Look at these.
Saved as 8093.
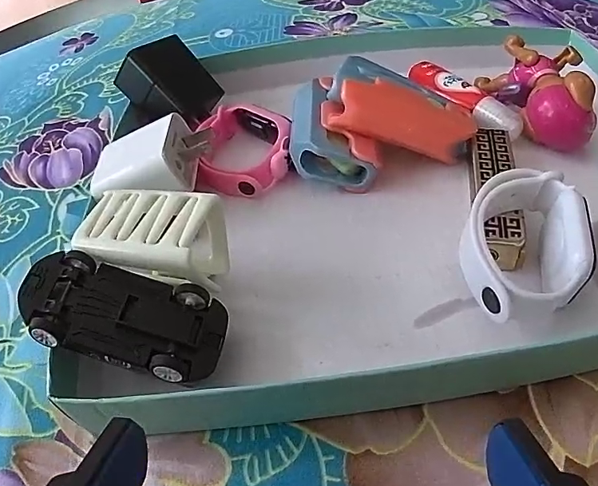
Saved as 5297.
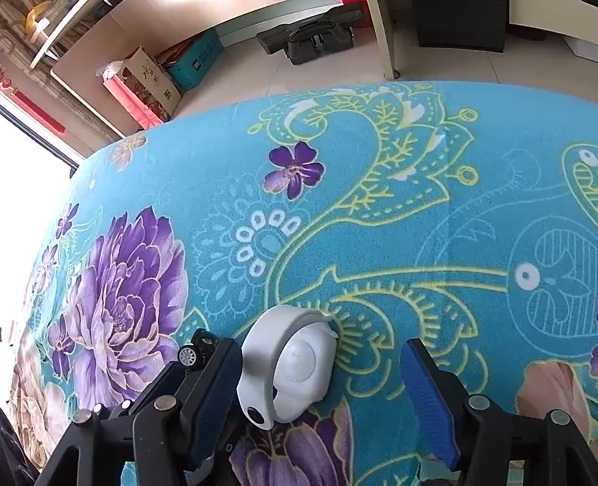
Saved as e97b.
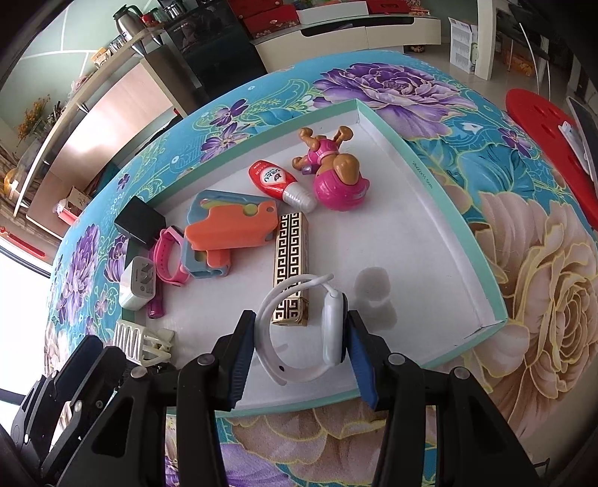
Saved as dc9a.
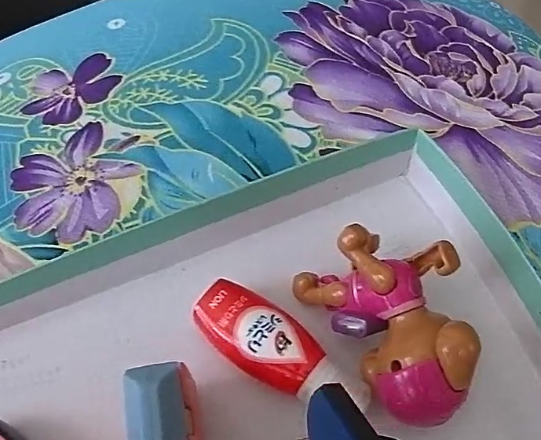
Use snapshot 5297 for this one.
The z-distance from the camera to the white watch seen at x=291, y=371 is 13 centimeters.
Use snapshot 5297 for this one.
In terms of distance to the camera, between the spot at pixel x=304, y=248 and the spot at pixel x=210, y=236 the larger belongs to the spot at pixel x=210, y=236.
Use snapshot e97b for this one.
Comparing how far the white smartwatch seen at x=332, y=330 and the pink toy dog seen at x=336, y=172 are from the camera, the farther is the pink toy dog.
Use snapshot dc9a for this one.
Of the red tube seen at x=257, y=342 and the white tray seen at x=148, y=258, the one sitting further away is the white tray.
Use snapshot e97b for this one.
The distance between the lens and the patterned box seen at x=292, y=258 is 15 centimeters.
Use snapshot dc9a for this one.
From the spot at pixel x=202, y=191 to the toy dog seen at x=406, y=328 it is 12 centimeters.
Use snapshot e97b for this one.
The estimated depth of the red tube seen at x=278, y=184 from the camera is 18 centimeters.
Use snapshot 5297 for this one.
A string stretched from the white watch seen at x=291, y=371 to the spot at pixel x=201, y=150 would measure 21 centimeters.
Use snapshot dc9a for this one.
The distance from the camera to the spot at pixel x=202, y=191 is 24 centimeters.
